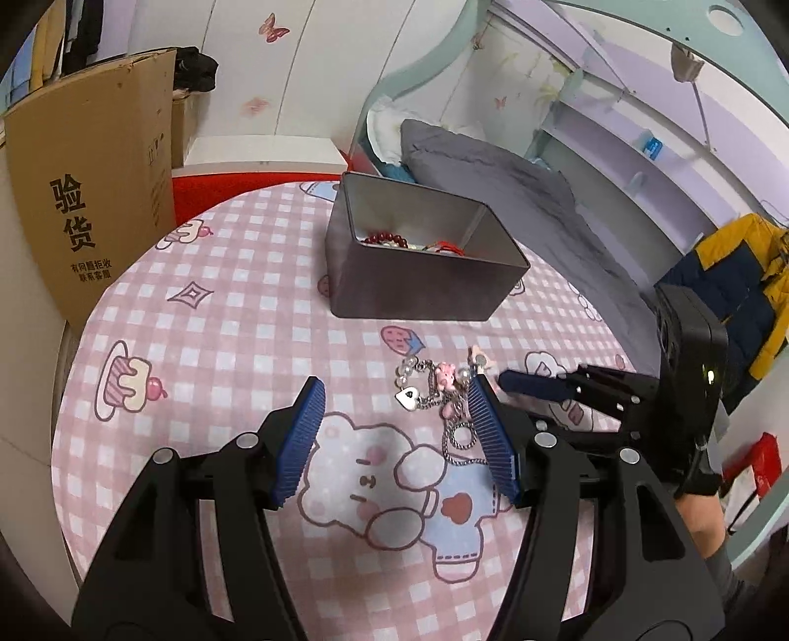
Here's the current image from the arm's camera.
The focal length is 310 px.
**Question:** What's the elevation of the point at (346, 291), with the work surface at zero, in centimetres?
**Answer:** 2.6 cm.

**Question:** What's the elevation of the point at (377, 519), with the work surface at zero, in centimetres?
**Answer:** 0.0 cm.

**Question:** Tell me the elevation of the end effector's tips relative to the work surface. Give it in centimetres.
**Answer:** 5.4 cm.

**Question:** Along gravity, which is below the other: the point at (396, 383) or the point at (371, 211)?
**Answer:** The point at (396, 383).

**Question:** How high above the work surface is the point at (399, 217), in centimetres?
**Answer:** 3.2 cm.

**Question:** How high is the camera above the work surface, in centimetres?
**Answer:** 16.7 cm.

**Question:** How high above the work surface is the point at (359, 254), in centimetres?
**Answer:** 5.8 cm.

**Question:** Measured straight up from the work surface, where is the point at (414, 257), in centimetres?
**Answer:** 6.2 cm.

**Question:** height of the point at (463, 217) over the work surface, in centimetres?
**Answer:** 4.7 cm.

